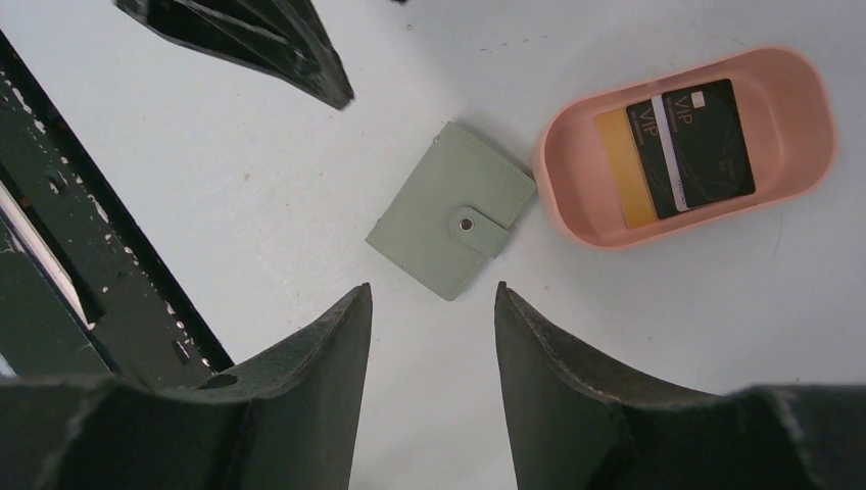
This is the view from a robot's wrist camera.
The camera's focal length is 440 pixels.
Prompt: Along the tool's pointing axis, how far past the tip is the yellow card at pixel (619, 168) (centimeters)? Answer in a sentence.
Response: To be level with the yellow card at pixel (619, 168), the gripper must still advance 16.1cm.

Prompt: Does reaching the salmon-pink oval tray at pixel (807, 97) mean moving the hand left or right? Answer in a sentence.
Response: Aligning the TCP with the salmon-pink oval tray at pixel (807, 97) requires a shift to the right.

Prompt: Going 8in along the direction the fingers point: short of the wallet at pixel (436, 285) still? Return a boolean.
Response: False

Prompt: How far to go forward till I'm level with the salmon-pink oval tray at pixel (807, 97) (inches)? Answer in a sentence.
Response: In the pointing direction, the distance still to close between the jaws and the salmon-pink oval tray at pixel (807, 97) is 6.9in.

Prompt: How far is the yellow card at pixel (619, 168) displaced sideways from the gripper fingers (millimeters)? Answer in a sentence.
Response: Compared with the fingertips, the yellow card at pixel (619, 168) sits off to the side by 134mm to the right.

